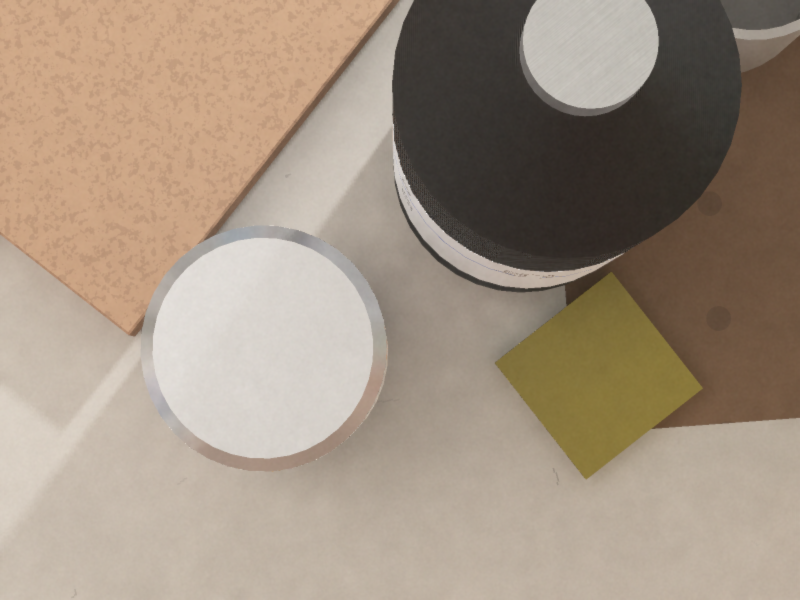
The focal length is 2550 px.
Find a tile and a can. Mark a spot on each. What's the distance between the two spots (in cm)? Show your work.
Tile: pixel (598, 375), depth ≈ 86.6 cm
Can: pixel (264, 348), depth ≈ 76.3 cm
Gap across the image ≈ 10.8 cm
Depth gap = 86.6 - 76.3 = 10.3 cm
Total distance = sqrt(gap across the image^2 + depth gap^2) = sqrt(10.8^2 + 10.3^2) = 14.9 cm
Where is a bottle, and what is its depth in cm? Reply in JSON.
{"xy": [556, 129], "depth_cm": 59.2}
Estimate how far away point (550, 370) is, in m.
0.866
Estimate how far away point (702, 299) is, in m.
0.873
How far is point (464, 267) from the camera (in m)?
0.808
